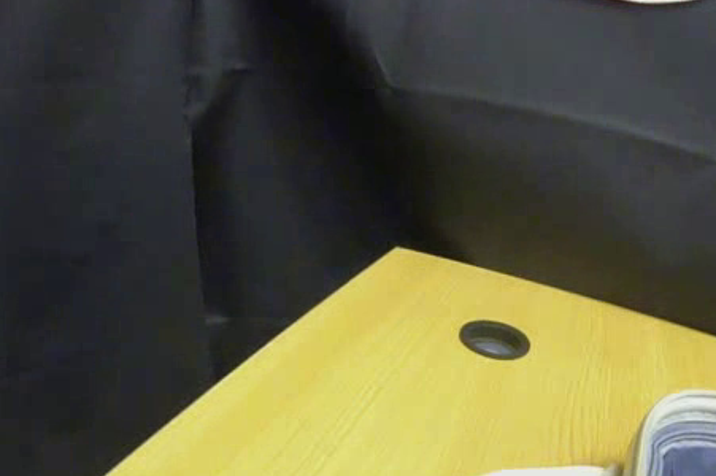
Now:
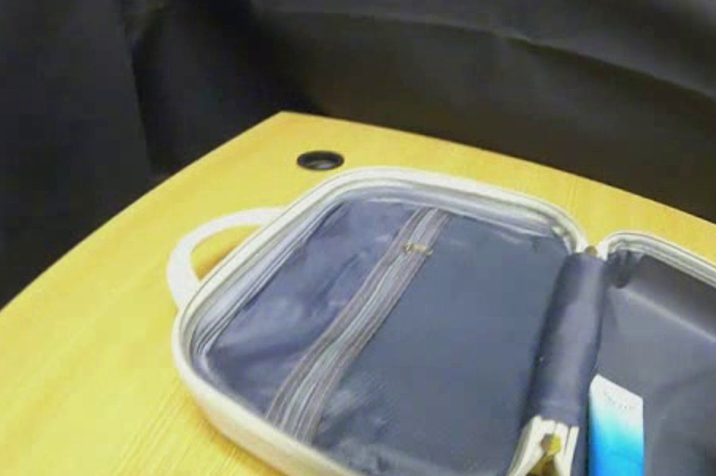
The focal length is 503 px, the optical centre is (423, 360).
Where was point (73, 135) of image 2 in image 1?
[96, 239]
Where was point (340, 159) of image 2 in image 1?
[521, 338]
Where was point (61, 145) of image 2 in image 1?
[75, 250]
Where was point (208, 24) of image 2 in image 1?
[306, 102]
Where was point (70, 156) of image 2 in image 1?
[88, 270]
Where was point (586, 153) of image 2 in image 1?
out of view
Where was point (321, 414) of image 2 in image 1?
out of view
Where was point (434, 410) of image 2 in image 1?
out of view
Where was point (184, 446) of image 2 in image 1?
out of view
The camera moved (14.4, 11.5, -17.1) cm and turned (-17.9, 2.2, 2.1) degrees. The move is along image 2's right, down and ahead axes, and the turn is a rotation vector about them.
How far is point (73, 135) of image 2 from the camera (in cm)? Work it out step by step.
Match in image 1: (96, 239)
Lens distortion: too large to triangulate
Estimated depth: about 46.7 cm
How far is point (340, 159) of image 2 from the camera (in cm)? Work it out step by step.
Match in image 1: (521, 338)
Lens distortion: too large to triangulate
Estimated depth: about 50.6 cm
